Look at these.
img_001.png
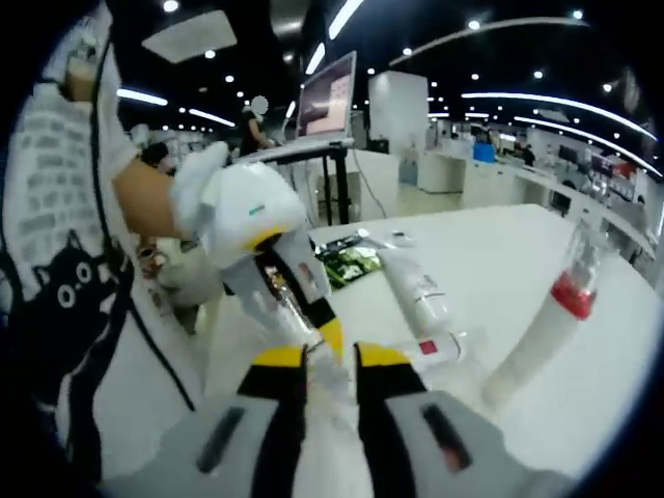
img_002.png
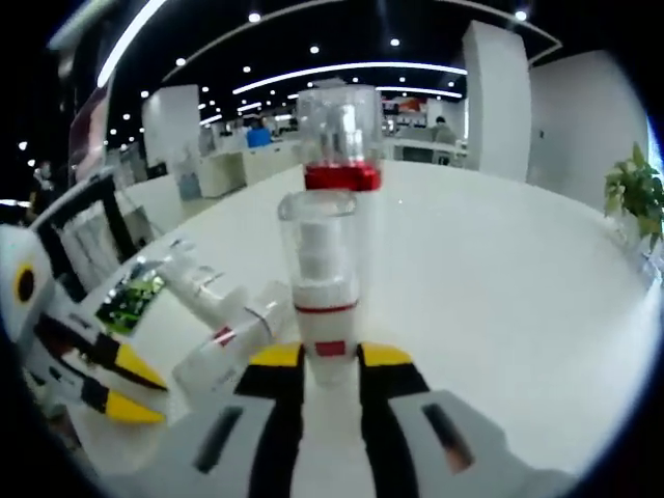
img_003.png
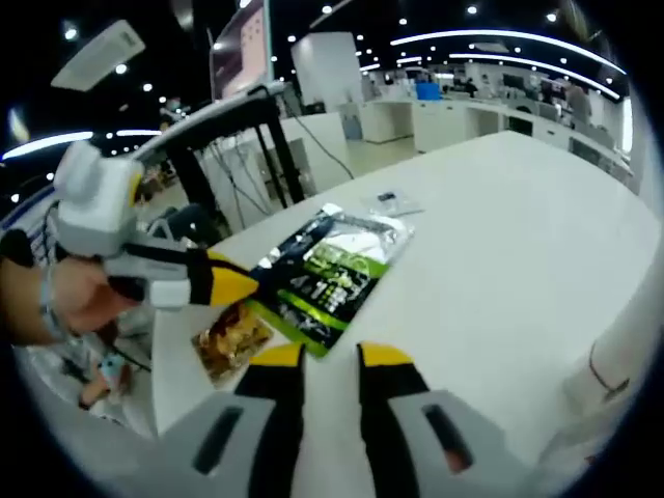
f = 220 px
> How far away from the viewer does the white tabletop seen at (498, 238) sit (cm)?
Estimated at 17.1 centimetres.
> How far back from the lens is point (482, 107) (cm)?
It's 145.4 centimetres away.
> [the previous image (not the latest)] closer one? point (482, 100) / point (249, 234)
Point (249, 234) is nearer the lens.
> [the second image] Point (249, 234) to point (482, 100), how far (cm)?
That's roughly 258.9 centimetres.
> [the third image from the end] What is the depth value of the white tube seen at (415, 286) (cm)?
The white tube seen at (415, 286) sits about 23.8 centimetres away.
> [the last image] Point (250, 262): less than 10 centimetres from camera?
No
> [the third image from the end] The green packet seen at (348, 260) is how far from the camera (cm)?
Close to 34.6 centimetres.
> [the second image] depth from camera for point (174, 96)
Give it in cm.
240.4 centimetres, roughly.
